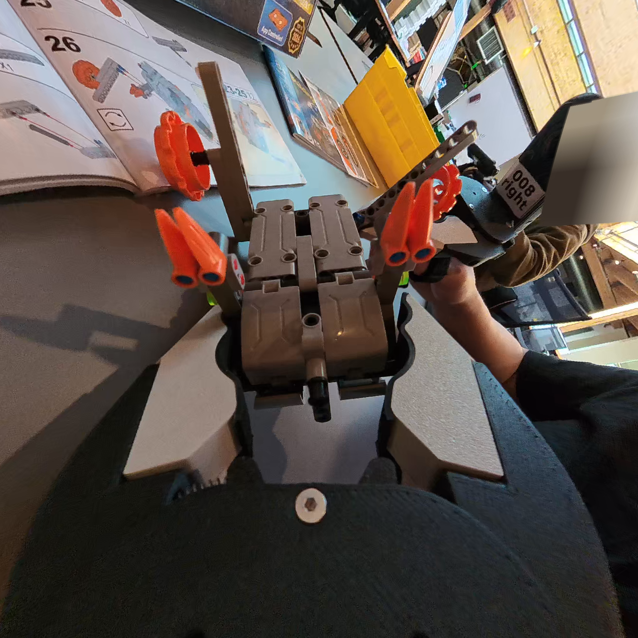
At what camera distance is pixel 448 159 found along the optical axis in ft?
0.488

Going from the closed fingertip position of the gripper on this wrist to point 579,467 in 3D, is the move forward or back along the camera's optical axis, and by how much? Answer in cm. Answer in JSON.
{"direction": "forward", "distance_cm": 10.8}

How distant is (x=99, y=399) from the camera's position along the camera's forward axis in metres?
0.100

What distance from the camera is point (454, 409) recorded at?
7.2 centimetres

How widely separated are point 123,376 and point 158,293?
42 mm

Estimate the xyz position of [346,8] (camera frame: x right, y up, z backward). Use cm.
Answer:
(36.4, 407.4, -350.8)

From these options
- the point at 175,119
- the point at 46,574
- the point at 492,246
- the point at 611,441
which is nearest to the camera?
the point at 46,574

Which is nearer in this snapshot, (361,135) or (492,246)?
(492,246)

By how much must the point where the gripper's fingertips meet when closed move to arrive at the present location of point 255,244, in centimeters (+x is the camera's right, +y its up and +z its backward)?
(-3.0, 2.2, 2.3)

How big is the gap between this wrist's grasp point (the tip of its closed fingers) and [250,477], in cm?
10.8

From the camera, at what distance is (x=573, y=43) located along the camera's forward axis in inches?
170.67

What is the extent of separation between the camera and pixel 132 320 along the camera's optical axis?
117 mm

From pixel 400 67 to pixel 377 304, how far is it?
0.694m

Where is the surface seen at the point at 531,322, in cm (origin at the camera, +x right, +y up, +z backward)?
(93.9, -1.7, -118.3)

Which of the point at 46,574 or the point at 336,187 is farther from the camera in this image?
the point at 336,187

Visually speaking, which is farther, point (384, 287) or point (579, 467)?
point (579, 467)

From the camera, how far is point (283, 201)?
0.507 feet

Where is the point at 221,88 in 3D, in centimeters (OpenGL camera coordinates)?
(-4.3, 10.1, -11.7)

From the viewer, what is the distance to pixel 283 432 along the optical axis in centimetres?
15.7

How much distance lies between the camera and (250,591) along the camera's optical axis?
0.133 feet

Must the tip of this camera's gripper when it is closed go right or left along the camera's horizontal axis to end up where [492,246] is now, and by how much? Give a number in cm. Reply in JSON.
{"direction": "right", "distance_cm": 14.3}

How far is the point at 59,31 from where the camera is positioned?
0.426ft

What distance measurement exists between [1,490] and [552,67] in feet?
24.576

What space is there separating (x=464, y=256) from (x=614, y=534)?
27.0cm

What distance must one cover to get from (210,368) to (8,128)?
4.33 inches

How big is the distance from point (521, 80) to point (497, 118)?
338.9 centimetres

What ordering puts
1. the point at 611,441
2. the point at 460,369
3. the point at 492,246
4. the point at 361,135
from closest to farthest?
the point at 460,369
the point at 492,246
the point at 611,441
the point at 361,135
